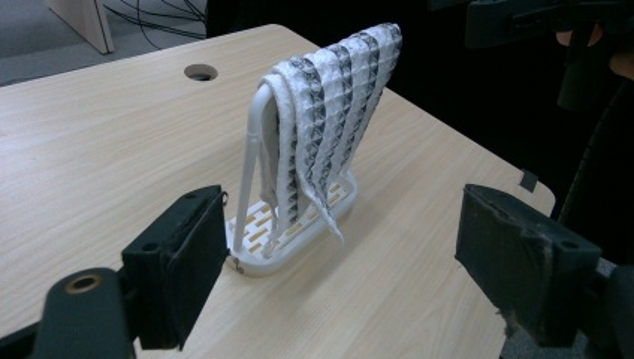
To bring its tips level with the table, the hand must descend 200 millimetres.
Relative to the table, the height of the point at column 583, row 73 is 204 millimetres.
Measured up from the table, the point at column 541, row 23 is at 243 millimetres.
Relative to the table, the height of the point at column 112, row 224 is 0 millimetres.
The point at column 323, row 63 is 195 millimetres above the table.
